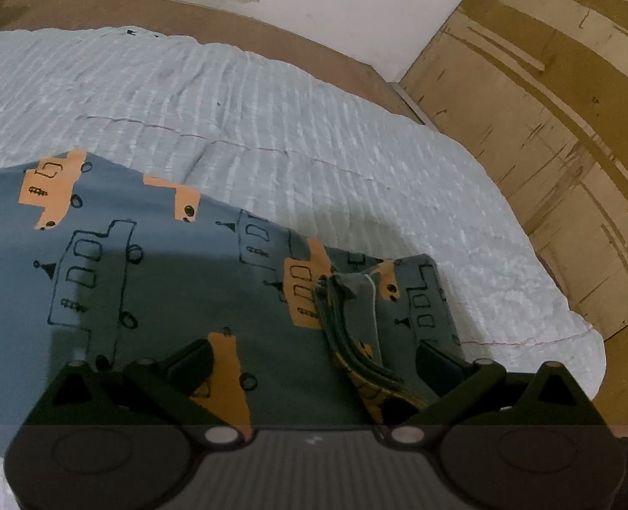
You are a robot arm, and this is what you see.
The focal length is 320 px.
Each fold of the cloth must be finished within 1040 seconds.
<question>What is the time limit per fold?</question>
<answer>1040 seconds</answer>
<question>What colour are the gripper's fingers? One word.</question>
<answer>Black</answer>
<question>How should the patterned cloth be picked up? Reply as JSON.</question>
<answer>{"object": "patterned cloth", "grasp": "pinch the raised fold", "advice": "lift slowly and avoid catching the bedding underneath"}</answer>
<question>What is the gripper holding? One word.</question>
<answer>Nothing</answer>
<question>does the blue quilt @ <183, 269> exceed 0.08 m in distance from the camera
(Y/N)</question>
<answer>Y</answer>
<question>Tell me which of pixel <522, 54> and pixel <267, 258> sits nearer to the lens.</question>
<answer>pixel <267, 258></answer>
